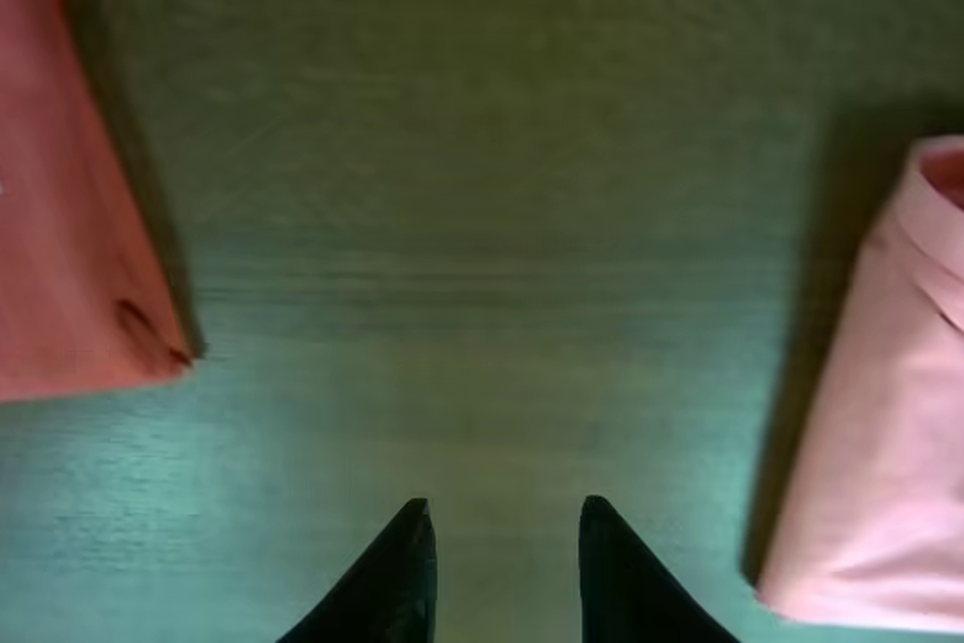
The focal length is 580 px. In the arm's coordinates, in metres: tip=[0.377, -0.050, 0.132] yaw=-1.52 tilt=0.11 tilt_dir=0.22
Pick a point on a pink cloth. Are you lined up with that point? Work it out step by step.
Pink cloth: pixel (929, 538)
Where the gripper would land: (517, 286)
Gap right in the picture ≈ 0.176 m
Gap up in the picture ≈ -0.101 m
Picture right, in the arm's axes = (cos(yaw), sin(yaw)) = (cos(-1.52), sin(-1.52)) = (0.051, -0.999)
Picture up, in the arm's axes = (-sin(yaw), cos(yaw)) = (0.999, 0.051)
Move = gap right * picture right + gap up * picture up = 0.176 * (0.051, -0.999) + (-0.101) * (0.999, 0.051) = (-0.092, -0.181) m
New position = tip + move = (0.377, -0.050) + (-0.092, -0.181) = (0.285, -0.231) m
Length of the move = sqrt((-0.092)^2 + (-0.181)^2) = 0.203 m
Lined up (within 0.02 m)? 0.203 >= 0.02, so no
